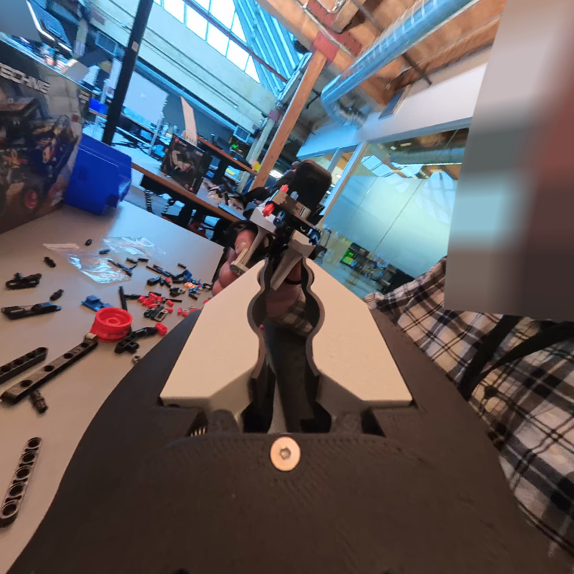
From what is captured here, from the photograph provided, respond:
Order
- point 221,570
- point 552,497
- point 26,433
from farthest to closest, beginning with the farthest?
point 552,497
point 26,433
point 221,570

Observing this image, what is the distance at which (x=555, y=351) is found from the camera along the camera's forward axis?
234mm

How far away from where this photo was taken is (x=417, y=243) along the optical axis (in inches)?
111.37

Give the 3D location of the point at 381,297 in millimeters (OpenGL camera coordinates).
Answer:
(186, -21, -475)

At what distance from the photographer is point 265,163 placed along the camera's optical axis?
3.786 meters

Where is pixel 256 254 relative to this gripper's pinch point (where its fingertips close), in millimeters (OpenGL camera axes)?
(-30, 16, -81)

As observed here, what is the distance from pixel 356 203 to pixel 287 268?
4.254 m

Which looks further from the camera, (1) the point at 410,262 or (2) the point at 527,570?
(1) the point at 410,262

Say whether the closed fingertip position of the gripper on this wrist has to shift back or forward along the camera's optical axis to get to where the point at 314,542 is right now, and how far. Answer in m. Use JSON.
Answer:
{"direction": "back", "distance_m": 0.113}

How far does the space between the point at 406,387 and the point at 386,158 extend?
4.939m

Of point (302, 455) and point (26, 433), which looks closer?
point (302, 455)

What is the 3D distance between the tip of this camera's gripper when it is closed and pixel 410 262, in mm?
3060

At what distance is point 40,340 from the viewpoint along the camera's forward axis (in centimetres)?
20.0

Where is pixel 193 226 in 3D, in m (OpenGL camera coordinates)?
(-0.896, 0.576, -2.301)

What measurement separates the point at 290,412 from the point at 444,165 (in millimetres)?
4675

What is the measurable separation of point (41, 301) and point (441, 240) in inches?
123.02

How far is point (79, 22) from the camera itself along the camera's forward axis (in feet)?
14.452

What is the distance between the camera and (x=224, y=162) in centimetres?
257.0

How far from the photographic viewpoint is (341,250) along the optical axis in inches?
179.10

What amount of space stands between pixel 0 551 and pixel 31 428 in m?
0.059

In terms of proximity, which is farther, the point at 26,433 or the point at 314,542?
the point at 26,433

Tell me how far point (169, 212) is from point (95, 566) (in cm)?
286.6

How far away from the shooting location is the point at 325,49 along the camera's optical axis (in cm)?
336.6

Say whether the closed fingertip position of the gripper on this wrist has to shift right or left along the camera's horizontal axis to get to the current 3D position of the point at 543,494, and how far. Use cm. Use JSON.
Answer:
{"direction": "right", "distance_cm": 20.5}

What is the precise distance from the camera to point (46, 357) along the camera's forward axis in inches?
7.54

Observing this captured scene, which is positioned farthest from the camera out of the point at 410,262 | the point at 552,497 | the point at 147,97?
the point at 147,97

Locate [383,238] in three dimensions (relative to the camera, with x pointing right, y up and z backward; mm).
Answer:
(1321, 668, -3310)
